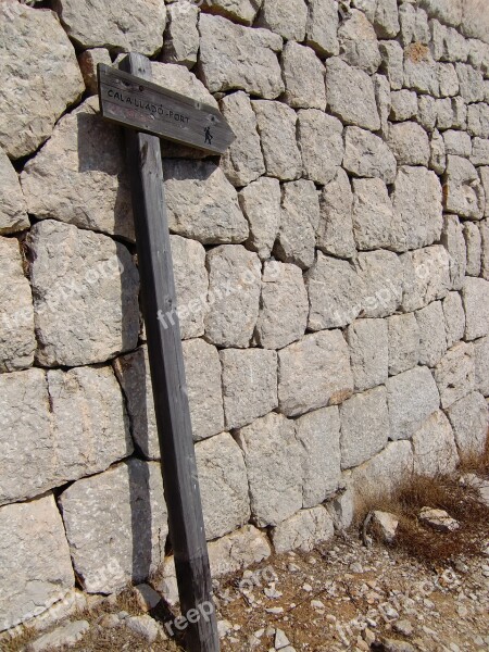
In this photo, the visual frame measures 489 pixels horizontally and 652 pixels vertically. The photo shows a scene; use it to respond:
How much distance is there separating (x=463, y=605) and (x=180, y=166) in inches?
103

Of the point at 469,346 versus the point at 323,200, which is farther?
the point at 469,346

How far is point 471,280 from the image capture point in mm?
4676

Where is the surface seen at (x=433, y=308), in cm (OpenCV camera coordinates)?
(141, -13, 421)

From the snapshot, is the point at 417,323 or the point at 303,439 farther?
the point at 417,323

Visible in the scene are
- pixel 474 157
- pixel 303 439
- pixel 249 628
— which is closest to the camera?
pixel 249 628

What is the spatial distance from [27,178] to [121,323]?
671 millimetres

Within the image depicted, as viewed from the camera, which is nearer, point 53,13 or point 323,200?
point 53,13

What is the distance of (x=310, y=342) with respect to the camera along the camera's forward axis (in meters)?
3.24

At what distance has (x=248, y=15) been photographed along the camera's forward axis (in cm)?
289

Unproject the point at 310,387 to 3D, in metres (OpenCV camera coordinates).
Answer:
(0.38, 0.35, 3.21)

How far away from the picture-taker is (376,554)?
10.6 feet

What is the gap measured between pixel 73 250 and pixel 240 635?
5.99 feet

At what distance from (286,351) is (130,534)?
1242 mm

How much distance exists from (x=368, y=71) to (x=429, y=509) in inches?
113

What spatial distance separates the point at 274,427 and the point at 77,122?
5.82 feet

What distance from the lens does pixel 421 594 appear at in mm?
2930

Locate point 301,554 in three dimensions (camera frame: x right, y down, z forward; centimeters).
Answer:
(32, 128, 314)

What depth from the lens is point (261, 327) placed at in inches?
116

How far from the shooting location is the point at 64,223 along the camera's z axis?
2201 mm

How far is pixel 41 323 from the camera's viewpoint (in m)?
2.12

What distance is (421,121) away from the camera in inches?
162

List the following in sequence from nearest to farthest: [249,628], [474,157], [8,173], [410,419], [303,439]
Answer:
1. [8,173]
2. [249,628]
3. [303,439]
4. [410,419]
5. [474,157]
